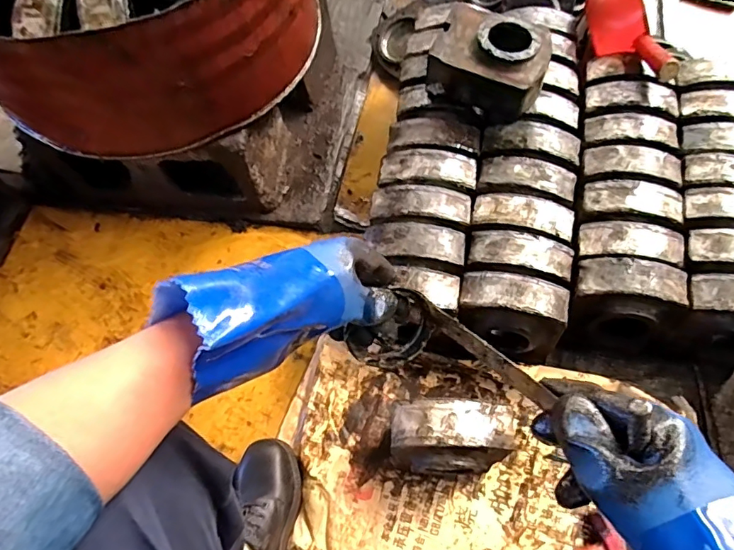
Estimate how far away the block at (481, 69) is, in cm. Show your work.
Edge pixels: (432, 43), (543, 81)
Actual size ~ 19.8 cm
Size in pixels = sqrt((543 - 432)**2 + (81 - 43)**2) = 117 px
Focal length ~ 480 px
Distance = focal length * actual size / size in pixels = 480 * 19.8 / 117 = 81.2 cm
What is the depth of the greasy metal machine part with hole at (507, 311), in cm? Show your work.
Edge pixels: (459, 316), (568, 316)
Actual size ~ 16.7 cm
Size in pixels = 568 - 459 = 109 px
Distance = focal length * actual size / size in pixels = 480 * 16.7 / 109 = 73.5 cm
